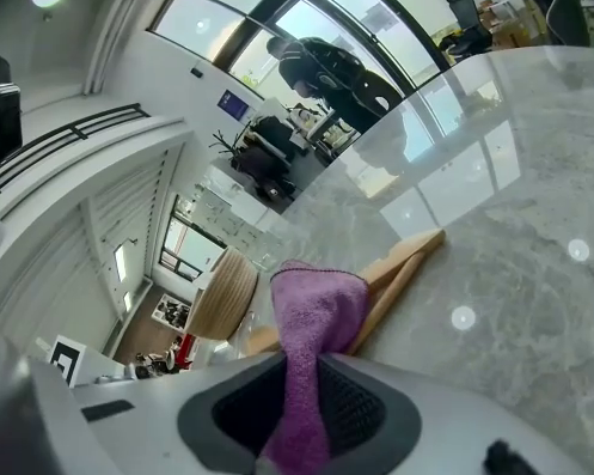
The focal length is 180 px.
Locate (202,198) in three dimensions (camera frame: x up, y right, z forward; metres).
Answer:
(0.738, -1.679, 3.060)

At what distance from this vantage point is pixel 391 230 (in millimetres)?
172

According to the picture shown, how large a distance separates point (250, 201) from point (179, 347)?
308.8 cm

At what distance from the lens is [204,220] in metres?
3.330

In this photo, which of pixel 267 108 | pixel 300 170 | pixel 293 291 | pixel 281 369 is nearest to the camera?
pixel 281 369

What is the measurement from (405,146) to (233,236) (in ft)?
11.597

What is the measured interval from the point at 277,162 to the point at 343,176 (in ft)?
7.818

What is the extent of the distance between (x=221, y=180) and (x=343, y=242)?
3.055 meters

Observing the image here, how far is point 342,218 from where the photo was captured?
270mm

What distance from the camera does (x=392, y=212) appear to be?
0.189 m

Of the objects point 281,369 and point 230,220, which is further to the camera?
point 230,220

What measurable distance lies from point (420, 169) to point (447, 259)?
0.139m

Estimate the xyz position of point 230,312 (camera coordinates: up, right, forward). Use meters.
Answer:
(-0.144, -0.133, 0.322)

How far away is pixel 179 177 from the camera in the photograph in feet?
10.753

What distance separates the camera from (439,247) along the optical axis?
11.8cm

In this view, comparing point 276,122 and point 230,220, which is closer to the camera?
point 276,122

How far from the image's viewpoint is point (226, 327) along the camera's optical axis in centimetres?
31.7

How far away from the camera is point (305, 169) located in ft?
9.505

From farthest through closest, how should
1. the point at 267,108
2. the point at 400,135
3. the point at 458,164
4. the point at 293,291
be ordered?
the point at 267,108, the point at 400,135, the point at 458,164, the point at 293,291

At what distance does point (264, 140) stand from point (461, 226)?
9.129ft

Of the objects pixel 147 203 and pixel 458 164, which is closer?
pixel 458 164

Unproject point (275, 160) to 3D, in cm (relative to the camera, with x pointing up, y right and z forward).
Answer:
(106.1, -29.6, 245.1)

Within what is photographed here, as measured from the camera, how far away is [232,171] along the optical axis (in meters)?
2.880
